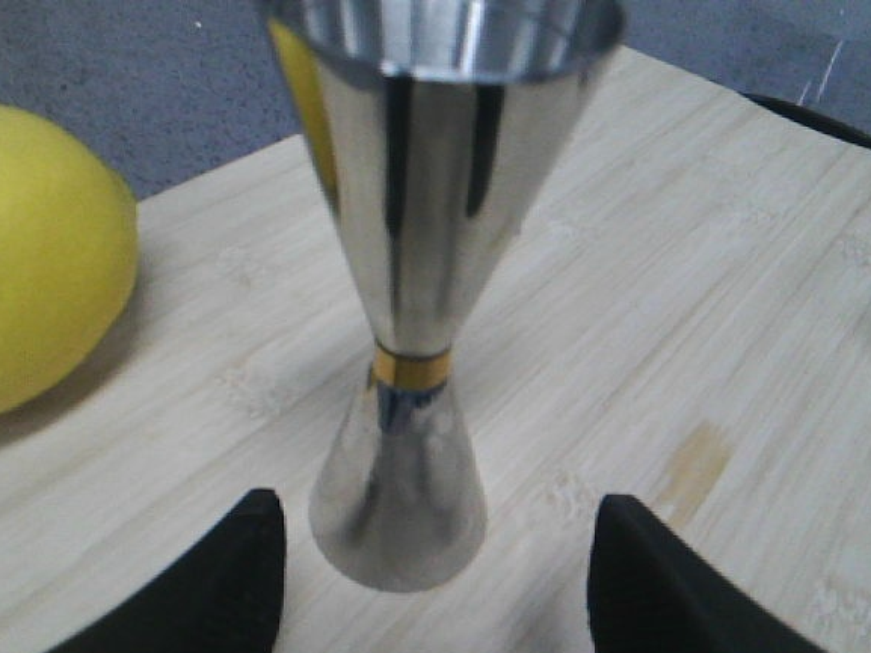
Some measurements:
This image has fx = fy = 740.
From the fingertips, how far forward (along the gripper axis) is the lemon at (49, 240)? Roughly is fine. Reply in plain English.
The forward distance from the fingertips along the approach axis to the lemon at (49, 240) is 6 cm.
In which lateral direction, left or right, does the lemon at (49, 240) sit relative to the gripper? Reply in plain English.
In this image, the lemon at (49, 240) sits on the gripper's left.
